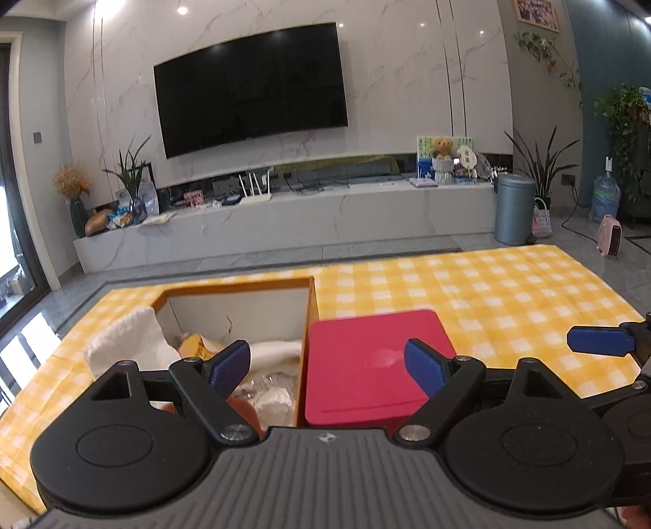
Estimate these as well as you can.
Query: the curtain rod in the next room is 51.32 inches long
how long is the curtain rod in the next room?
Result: the curtain rod in the next room is 51.32 inches long.
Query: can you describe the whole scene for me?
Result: a black gripper reaches in over a table with a yellow and white checked cloth, where an open box of assorted items sits next to a red one. behind it is a living room with a wall-mounted tv, a long marble ledge holding small items, and some potted plants.
Query: What is the distance between the camera and the point located at (126,342) in meters?
Result: 0.26
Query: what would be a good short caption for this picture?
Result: robot gripper at a living room table
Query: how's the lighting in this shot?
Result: bright and mostly even
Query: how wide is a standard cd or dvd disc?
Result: a standard cd or dvd is 12 centimeters across.
Query: How far is the surface at (376,136) from where the picture was taken in meters?
Result: 1.76
